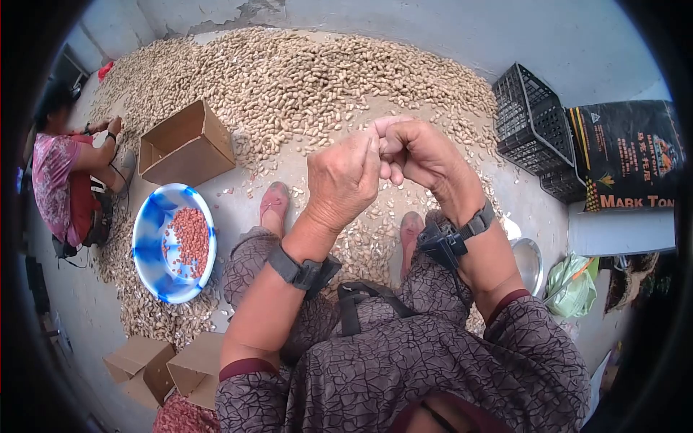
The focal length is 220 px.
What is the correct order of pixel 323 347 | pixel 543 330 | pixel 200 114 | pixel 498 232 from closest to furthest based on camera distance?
pixel 543 330, pixel 498 232, pixel 323 347, pixel 200 114

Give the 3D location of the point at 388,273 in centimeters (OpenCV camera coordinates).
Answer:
(10.6, 17.9, 68.3)

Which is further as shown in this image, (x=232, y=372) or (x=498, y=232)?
(x=498, y=232)

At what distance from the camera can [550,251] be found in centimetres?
73.4

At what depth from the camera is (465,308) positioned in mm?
334

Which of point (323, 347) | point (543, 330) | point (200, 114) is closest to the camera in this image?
point (543, 330)

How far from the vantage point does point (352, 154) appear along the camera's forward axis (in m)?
0.199

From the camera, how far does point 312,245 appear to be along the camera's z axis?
0.223m

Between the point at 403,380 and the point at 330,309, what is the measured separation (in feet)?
0.719

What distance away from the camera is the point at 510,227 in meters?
0.729

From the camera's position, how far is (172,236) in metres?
0.578

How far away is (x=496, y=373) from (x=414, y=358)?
102 millimetres

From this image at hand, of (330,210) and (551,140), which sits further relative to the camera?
(551,140)

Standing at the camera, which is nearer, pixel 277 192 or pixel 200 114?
pixel 200 114

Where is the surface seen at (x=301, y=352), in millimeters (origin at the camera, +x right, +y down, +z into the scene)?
(-85, 213, 296)

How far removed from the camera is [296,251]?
22.1cm

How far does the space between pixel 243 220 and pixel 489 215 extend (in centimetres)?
67.3

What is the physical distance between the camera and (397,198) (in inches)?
28.59

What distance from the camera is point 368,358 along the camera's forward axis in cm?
23.0

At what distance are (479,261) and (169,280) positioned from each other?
87.5 centimetres

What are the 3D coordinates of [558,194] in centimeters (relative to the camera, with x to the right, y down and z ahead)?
(104.9, -11.5, 77.2)

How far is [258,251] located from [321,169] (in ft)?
0.528

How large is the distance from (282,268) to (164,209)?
26.43 inches
